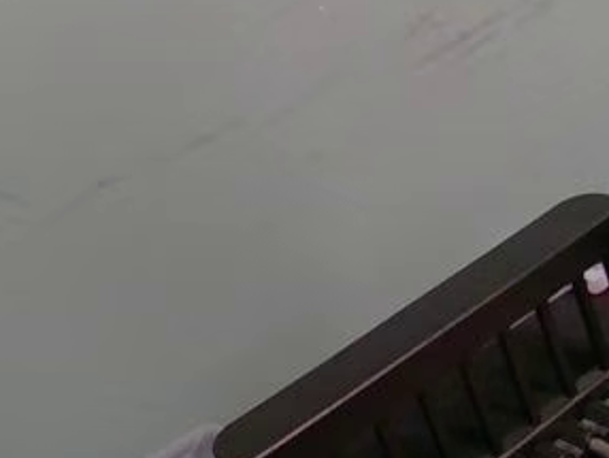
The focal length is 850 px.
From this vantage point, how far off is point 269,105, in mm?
457 millimeters
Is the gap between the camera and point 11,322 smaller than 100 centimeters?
yes
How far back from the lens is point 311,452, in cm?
37.1 centimeters
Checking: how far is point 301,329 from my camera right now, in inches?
20.8 inches
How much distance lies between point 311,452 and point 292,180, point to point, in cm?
16.6 centimeters
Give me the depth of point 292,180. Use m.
0.483 meters
